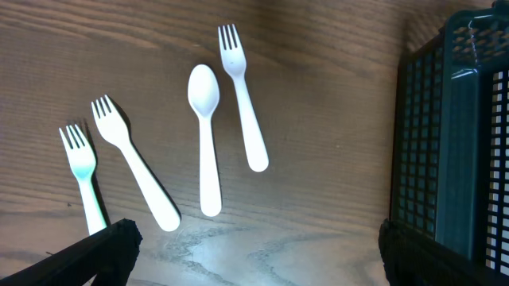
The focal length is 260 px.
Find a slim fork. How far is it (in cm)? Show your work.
Pixel: (231, 47)
Endpoints: (225, 26), (261, 170)
Span in pixels = √((261 - 225)² + (170 - 26)²) = 148 px
Physical span ≈ 16.4 cm
Depth = focal length × physical span / span in pixels = 260 × 16.4 / 148 = 28.8 cm
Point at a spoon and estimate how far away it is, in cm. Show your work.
Pixel: (202, 87)
Endpoints: (202, 64), (206, 214)
Span in pixels = √((206 - 202)² + (214 - 64)²) = 150 px
Physical span ≈ 16.1 cm
Depth = focal length × physical span / span in pixels = 260 × 16.1 / 150 = 27.9 cm
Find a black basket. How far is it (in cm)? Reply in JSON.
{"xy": [460, 145], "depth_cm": 30.0}
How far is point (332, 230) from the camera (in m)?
0.29
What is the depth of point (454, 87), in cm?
30.1
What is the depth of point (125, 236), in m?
0.09
